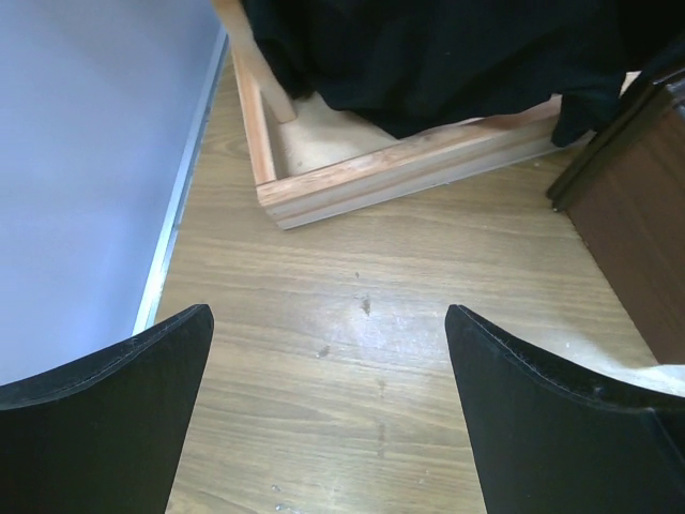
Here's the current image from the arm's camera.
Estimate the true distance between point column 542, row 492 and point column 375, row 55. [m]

0.214 metres

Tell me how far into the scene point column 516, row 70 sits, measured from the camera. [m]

0.199 metres

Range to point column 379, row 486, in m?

0.280 metres

